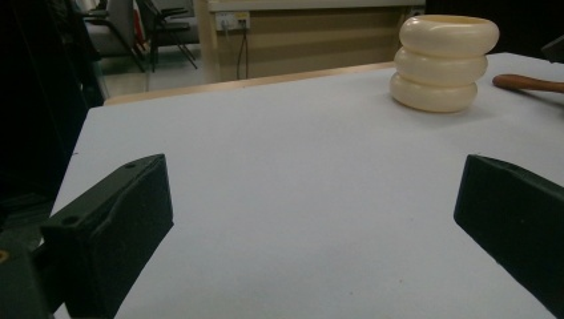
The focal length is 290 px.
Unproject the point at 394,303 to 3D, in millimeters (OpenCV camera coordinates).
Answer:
(58, 75, 148)

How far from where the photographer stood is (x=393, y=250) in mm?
178

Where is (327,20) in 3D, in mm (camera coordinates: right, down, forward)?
(255, -775, 1600)

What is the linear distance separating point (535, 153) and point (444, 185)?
122 millimetres

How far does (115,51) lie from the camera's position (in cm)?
298.6

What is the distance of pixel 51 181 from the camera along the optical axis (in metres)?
1.259

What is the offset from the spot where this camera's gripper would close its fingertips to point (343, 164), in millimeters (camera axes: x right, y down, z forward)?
(46, 2, 149)

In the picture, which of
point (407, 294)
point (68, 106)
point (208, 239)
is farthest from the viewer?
point (68, 106)

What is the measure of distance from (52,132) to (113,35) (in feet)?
7.408

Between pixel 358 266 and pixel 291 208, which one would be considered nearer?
pixel 358 266

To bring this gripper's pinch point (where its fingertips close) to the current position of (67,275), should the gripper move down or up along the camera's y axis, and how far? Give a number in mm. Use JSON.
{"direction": "down", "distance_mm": 21}

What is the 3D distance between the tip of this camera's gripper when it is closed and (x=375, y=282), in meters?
0.092

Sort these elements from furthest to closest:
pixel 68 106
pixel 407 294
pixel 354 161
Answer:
pixel 68 106
pixel 354 161
pixel 407 294

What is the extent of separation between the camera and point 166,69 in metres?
3.164

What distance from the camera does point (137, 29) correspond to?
3.418m

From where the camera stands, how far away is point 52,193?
4.122 ft

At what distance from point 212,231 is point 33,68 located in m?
1.279

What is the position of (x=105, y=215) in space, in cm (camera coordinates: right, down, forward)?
(-3.8, 1.2, 6.1)

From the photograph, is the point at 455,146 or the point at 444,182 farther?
the point at 455,146

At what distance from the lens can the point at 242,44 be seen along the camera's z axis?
1.528 meters

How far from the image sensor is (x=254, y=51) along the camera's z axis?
1.560 meters

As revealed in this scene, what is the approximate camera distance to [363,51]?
175.3 cm

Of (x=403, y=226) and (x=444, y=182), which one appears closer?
(x=403, y=226)

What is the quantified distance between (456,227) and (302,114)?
21.1 cm

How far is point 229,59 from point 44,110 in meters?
0.852

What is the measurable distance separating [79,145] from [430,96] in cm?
39.1

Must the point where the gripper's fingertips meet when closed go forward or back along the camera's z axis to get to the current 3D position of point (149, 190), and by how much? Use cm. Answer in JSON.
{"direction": "back", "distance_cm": 3.2}
